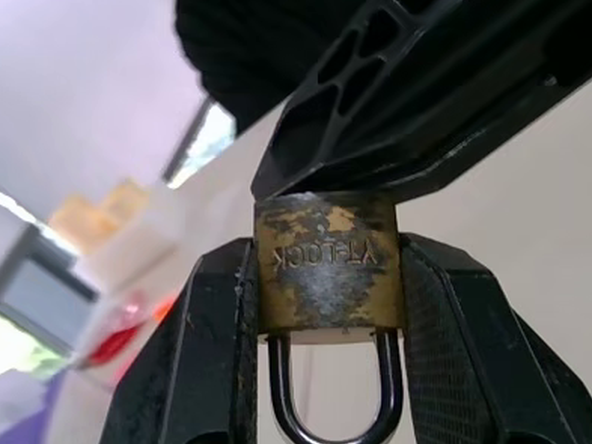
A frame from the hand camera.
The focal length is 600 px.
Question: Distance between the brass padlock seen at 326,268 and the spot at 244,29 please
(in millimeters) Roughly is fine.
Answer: 807 millimetres

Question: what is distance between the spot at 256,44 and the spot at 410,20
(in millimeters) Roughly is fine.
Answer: 790 millimetres

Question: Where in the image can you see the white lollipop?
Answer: The camera can't see the white lollipop from here.

